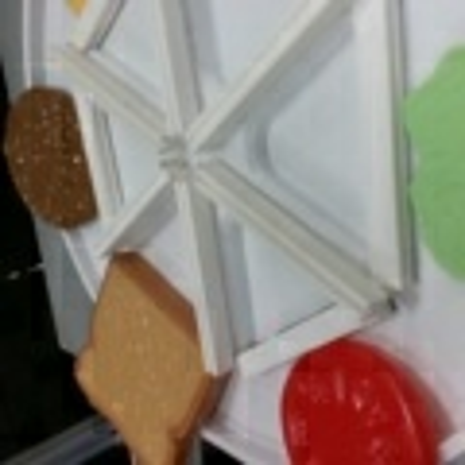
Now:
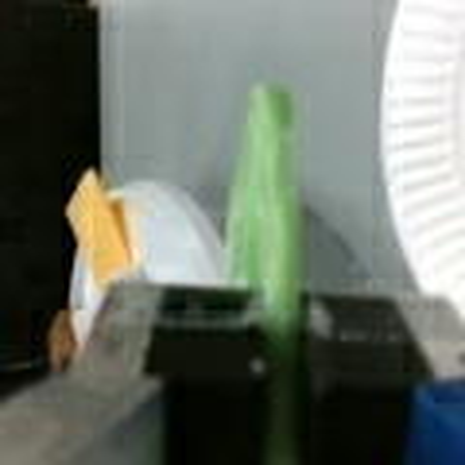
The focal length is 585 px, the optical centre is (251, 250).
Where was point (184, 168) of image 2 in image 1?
out of view
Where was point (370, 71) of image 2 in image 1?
out of view
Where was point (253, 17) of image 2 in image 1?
out of view
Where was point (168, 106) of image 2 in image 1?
out of view
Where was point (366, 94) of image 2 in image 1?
out of view
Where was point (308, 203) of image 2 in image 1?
out of view
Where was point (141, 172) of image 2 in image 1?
out of view
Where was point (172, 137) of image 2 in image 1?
out of view
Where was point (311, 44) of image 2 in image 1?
out of view
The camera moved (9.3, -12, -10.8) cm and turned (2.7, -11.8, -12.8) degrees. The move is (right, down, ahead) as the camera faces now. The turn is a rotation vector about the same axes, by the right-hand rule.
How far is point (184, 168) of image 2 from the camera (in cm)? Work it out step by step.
In image 1: out of view, so can't triangulate
Depth by eye ≈ 46.1 cm
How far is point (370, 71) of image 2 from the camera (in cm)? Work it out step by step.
In image 1: out of view, so can't triangulate
Depth by eye ≈ 29.4 cm
